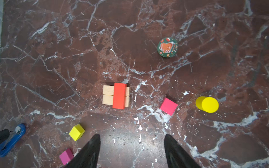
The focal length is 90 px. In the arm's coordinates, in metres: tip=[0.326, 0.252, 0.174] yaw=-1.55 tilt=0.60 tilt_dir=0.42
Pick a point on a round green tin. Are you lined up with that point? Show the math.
Round green tin: at (167, 47)
Where the gripper would land if lowered straight down: (145, 109)
Gap right in the picture ≈ 0.058 m
Gap up in the picture ≈ 0.149 m
Picture right, in the arm's axes = (cos(yaw), sin(yaw)) = (cos(-1.55), sin(-1.55)) = (0.021, -1.000)
Picture up, in the arm's axes = (-sin(yaw), cos(yaw)) = (1.000, 0.021)
Move = gap right × picture right + gap up × picture up = 0.058 × (0.021, -1.000) + 0.149 × (1.000, 0.021) = (0.150, -0.055) m
Goal = tip + move = (0.326, 0.252) + (0.150, -0.055) = (0.476, 0.197) m
Distance to move = √(0.150² + (-0.055)²) = 0.160 m
Lined up (within 0.02 m)? 0.160 ≥ 0.02, so no
